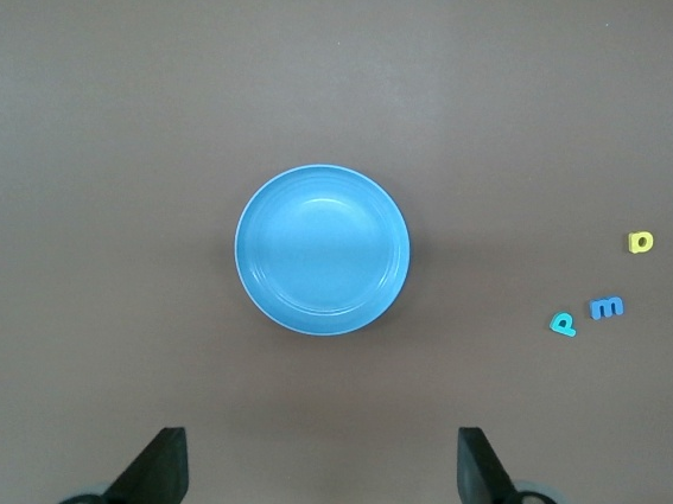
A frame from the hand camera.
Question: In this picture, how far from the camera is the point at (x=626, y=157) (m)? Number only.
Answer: 0.507

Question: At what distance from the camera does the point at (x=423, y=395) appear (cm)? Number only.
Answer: 57.6

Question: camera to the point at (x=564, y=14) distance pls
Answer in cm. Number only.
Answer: 48.3

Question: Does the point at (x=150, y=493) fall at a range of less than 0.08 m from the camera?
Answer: no

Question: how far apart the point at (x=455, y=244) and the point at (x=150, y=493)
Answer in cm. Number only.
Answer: 46.2

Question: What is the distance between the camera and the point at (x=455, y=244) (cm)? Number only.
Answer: 53.7

